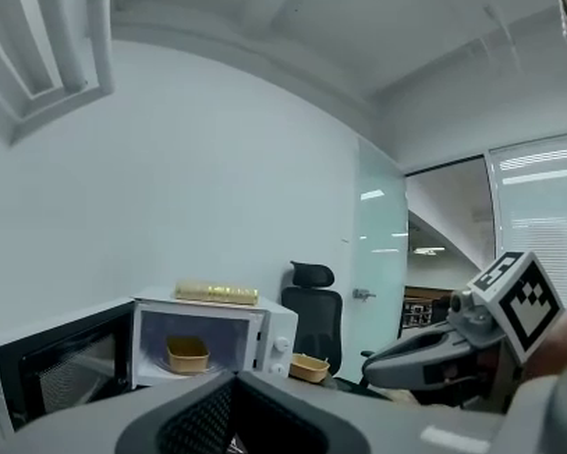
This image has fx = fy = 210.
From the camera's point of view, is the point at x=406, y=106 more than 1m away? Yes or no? Yes
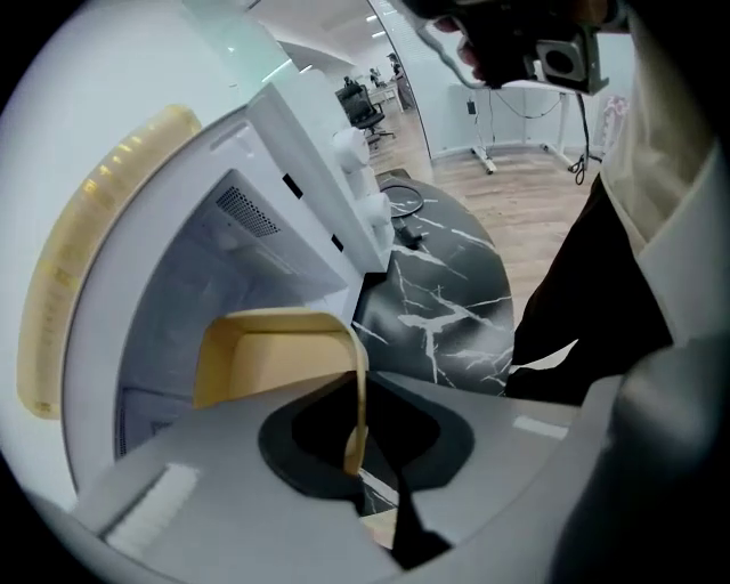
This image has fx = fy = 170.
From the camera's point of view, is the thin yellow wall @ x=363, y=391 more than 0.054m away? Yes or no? Yes
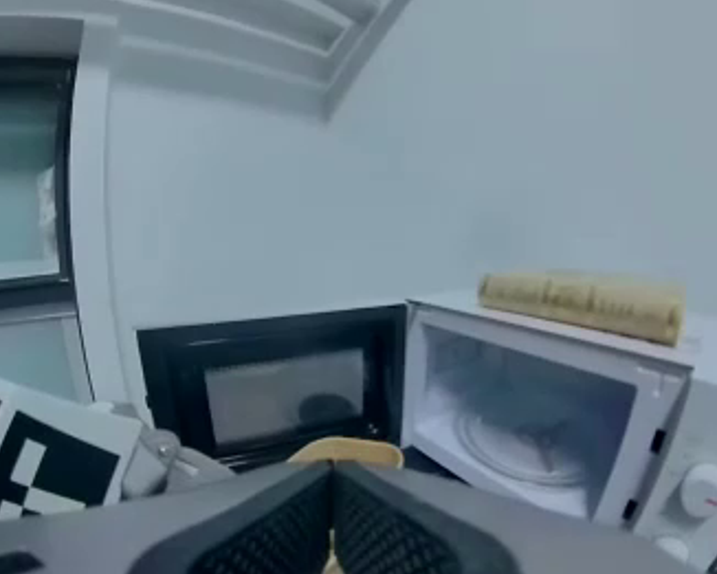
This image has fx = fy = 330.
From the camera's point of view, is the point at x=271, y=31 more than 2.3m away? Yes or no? No
